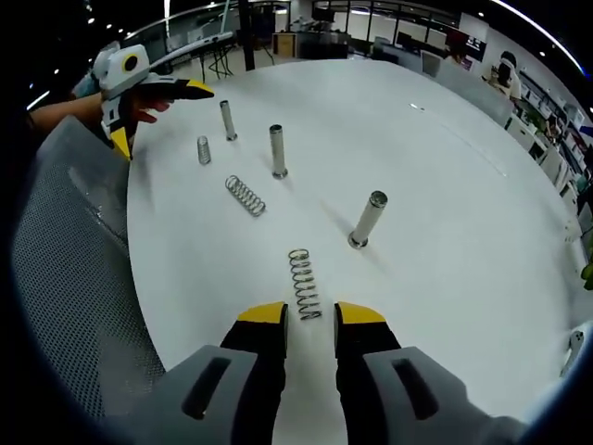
**Question:** Tell me how far into the scene point (186, 315) sits, measured from the camera. Answer in a sentence.
**Answer:** It's about 12.0 cm away.

**Question:** I want to know how far point (285, 233) is from the camera. Tell me briefly.
**Answer:** About 16.5 cm from the camera.

**Question:** please estimate depth for point (365, 231)
Tell me briefly.
**Answer:** Maybe 14.0 cm.

**Question:** Give the depth of point (254, 188) relative to the camera. Answer in a sentence.
**Answer:** I'd say 19.4 cm.

**Question:** Distance of point (369, 211) from the lens? Tell me briefly.
**Answer:** Maybe 12.3 cm.

**Question:** Camera-to-point (238, 278) range? Tell me briefly.
**Answer:** About 14.1 cm from the camera.

**Question:** Let me know the depth of point (366, 172). Answer in a sentence.
**Answer:** It's roughly 21.0 cm from the lens.

